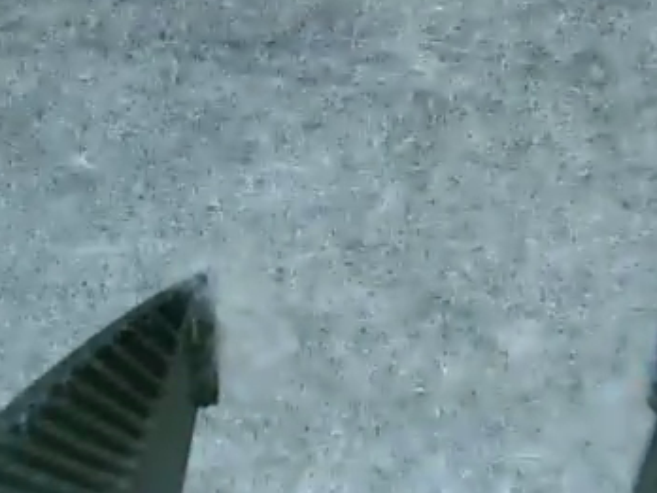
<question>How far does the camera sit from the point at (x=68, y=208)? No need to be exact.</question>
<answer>About 22 cm.</answer>
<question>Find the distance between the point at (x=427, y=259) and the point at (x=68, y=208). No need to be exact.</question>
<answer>About 9 cm.</answer>
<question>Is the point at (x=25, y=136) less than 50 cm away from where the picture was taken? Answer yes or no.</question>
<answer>Yes.</answer>
